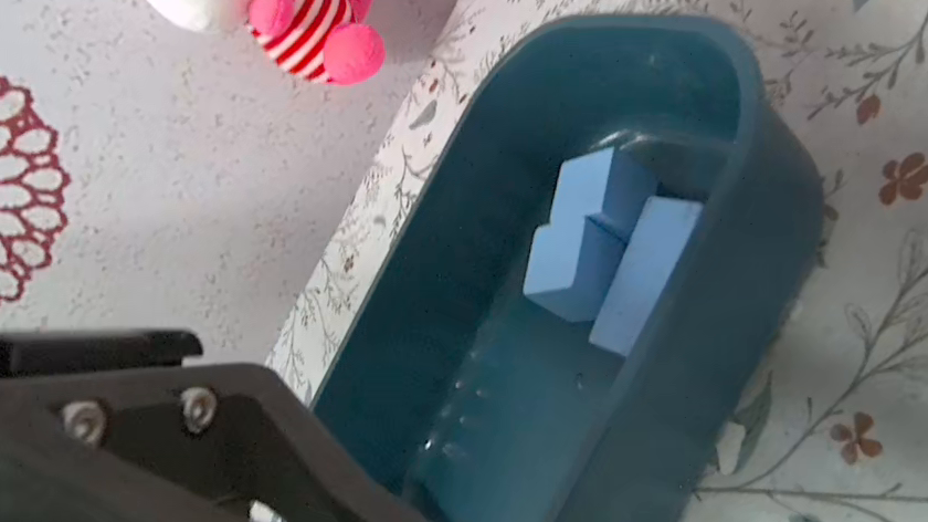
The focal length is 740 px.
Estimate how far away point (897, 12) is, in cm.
26.4
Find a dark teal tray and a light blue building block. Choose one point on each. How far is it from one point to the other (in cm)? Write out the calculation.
Dark teal tray: at (471, 395), depth ≈ 36.3 cm
Light blue building block: at (573, 261), depth ≈ 29.9 cm
Offset in the image plane ≈ 7.3 cm
Depth offset = 36.3 - 29.9 = 6.4 cm
Distance = √(offset in the image plane² + depth offset²) = √(7.3² + 6.4²) = 9.7 cm
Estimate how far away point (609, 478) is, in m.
0.216
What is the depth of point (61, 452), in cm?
10.1
